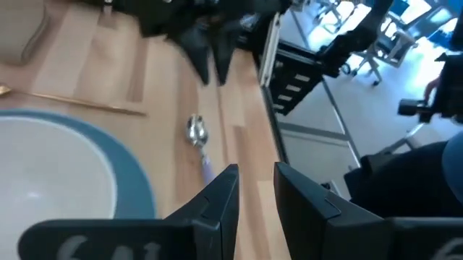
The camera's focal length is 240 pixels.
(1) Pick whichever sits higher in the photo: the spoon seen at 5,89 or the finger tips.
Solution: The spoon seen at 5,89.
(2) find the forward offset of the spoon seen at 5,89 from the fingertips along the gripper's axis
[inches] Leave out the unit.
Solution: 7.2
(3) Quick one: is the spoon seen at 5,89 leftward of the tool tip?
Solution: Yes.
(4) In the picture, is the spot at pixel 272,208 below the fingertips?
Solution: Yes.
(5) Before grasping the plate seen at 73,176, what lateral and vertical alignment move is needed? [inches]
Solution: left 6.0, down 2.0
